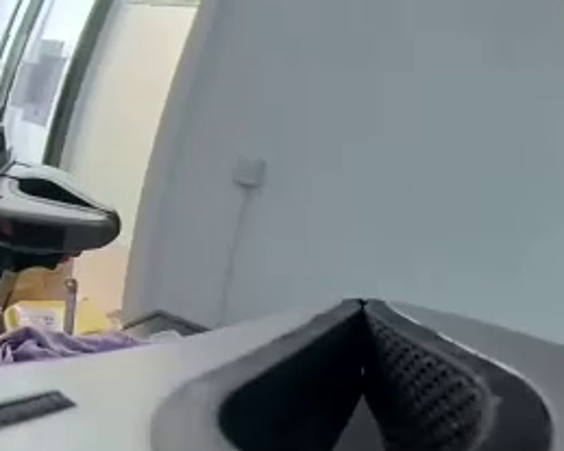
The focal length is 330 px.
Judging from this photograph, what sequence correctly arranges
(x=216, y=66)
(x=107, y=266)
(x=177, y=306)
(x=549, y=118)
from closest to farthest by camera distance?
(x=549, y=118)
(x=216, y=66)
(x=177, y=306)
(x=107, y=266)

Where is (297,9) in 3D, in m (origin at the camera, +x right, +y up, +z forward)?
(0.020, 0.705, 0.948)

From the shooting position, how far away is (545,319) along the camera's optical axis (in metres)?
0.811

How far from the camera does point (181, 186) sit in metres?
1.132

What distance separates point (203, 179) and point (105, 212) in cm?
85.1

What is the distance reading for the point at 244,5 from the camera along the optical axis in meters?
1.009

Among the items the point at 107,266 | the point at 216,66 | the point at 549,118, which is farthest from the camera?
the point at 107,266

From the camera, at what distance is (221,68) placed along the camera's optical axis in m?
1.054

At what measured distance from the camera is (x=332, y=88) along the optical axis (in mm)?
937

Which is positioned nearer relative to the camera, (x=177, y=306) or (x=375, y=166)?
(x=375, y=166)

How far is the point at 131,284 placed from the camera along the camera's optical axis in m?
1.222

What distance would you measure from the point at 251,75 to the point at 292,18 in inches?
9.33

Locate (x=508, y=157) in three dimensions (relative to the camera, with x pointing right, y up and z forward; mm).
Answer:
(649, 172, 790)

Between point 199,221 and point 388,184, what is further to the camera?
point 199,221

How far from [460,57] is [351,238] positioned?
648 millimetres

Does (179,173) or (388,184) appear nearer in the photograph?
(388,184)

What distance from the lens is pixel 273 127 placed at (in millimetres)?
1010

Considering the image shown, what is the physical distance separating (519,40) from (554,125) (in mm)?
298

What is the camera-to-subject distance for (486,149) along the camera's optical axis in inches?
31.81

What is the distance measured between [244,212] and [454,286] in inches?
26.41

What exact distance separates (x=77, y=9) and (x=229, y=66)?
1503 mm

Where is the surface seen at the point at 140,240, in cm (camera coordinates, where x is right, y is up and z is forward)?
(-49.6, -6.4, 119.3)

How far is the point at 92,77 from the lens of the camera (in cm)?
168.4
